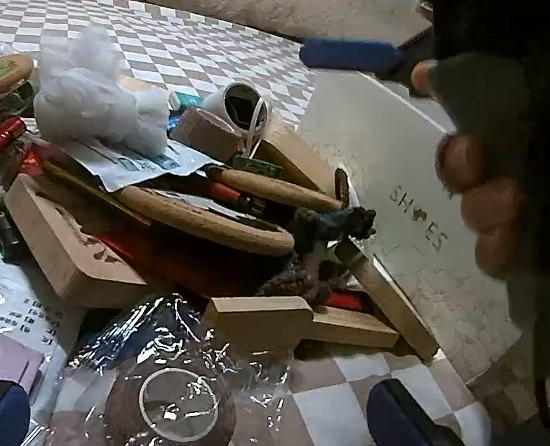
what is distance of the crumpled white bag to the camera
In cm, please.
16.0
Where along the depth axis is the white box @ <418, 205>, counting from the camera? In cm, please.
29.7
